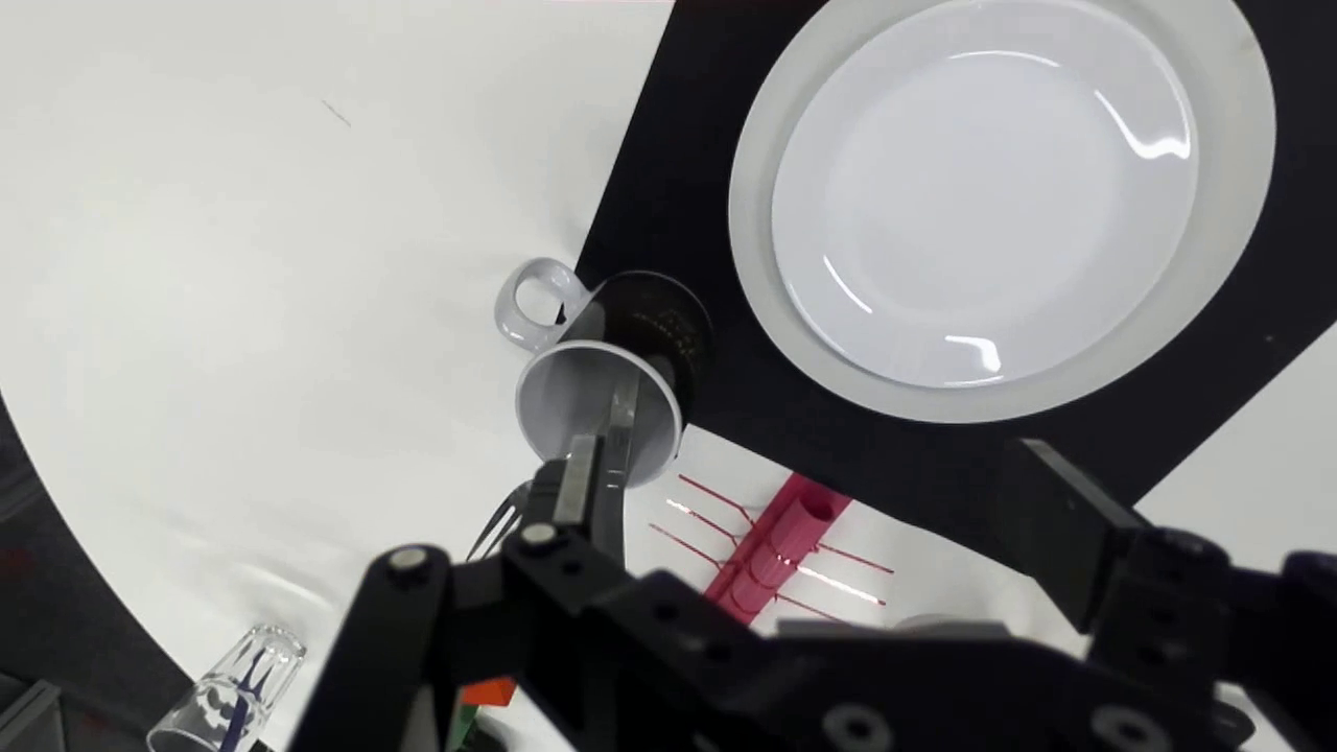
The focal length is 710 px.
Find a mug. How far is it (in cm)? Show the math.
Location: (633, 332)
Opposite edges: (503, 334), (695, 397)
Apparent span = √((695 - 503)² + (397 - 334)²) = 202 px
True span ≈ 10.6 cm
Depth = focal length · true span / apparent span = 710 · 10.6 / 202 = 37.3 cm
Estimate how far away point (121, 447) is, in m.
0.606
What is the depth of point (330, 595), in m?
0.648
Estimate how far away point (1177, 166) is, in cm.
32.6
